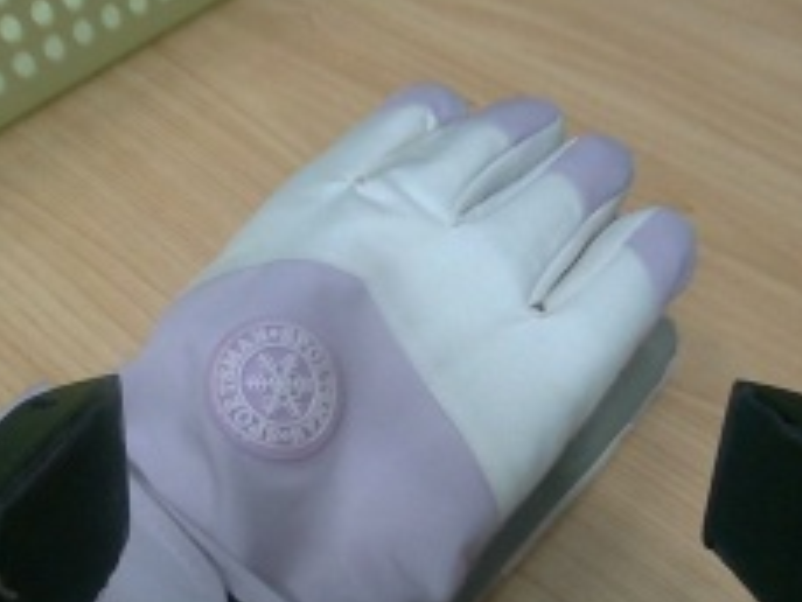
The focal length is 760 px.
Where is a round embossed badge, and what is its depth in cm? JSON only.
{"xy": [274, 376], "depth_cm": 15.7}
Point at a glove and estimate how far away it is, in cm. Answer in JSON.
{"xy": [372, 376], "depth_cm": 16.5}
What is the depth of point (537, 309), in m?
0.17
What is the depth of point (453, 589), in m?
0.15
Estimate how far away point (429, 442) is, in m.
0.16
